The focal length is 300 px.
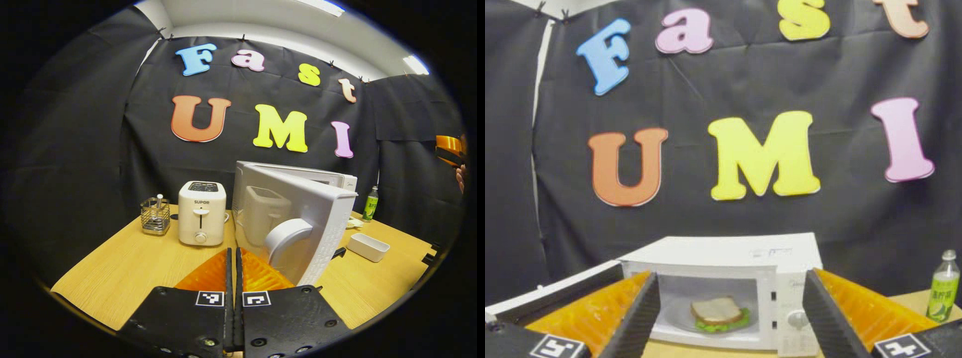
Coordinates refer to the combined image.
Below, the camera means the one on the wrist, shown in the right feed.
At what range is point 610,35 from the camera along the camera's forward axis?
1020 millimetres

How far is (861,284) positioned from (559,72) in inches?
58.16

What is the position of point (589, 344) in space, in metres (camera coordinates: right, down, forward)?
(-0.047, 0.067, 0.081)

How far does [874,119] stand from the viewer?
83.6 cm

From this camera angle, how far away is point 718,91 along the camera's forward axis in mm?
988

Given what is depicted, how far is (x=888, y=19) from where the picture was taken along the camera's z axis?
0.81m

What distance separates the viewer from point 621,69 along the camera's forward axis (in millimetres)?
1020

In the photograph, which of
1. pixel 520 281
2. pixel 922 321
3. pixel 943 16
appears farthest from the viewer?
pixel 520 281

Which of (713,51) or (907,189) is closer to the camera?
(907,189)

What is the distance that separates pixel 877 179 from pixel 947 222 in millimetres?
303

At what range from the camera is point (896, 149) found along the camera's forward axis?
801 millimetres

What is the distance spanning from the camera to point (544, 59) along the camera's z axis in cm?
109.7

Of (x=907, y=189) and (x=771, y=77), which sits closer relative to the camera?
(x=907, y=189)

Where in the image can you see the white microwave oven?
[733,289]

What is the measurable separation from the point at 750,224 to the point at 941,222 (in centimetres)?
63.0

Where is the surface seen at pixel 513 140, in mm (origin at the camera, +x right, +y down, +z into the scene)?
(-871, -165, 991)

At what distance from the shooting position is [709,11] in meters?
1.00

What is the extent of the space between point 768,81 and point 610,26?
0.71 meters
